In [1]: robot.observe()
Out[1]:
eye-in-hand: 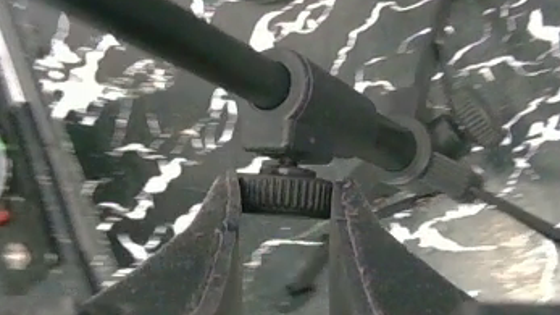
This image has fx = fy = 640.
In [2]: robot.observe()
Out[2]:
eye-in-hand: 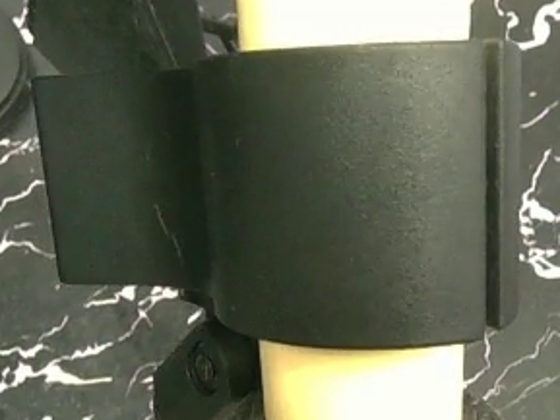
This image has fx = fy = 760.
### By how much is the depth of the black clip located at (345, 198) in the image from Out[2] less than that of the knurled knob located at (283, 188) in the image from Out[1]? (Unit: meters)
0.037 m.

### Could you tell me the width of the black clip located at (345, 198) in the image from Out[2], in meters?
0.039 m.

